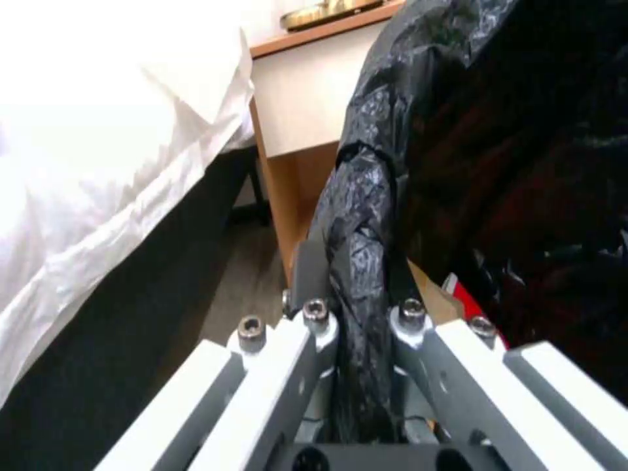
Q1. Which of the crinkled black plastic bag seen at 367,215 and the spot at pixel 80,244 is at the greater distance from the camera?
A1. The spot at pixel 80,244.

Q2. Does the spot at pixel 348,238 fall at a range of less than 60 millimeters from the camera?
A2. No.

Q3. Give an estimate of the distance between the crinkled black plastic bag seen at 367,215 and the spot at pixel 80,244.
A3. About 291 millimeters.

